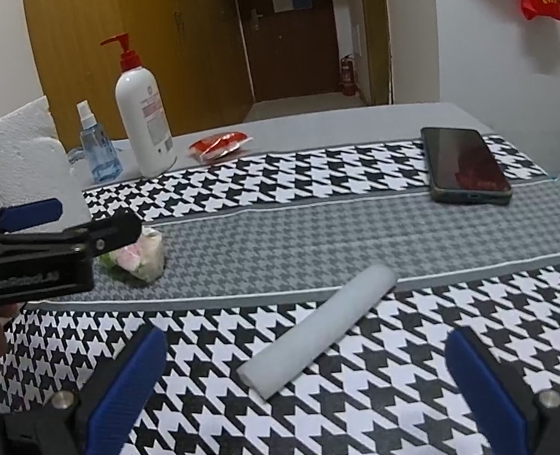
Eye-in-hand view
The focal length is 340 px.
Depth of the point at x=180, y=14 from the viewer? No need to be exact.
1772 mm.
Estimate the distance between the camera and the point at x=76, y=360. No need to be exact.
193 mm.
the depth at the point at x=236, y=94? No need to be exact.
3071 mm.
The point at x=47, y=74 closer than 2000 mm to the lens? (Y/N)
Y.
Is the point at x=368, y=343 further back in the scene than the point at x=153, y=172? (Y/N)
N.
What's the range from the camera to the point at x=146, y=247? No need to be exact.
248 mm.
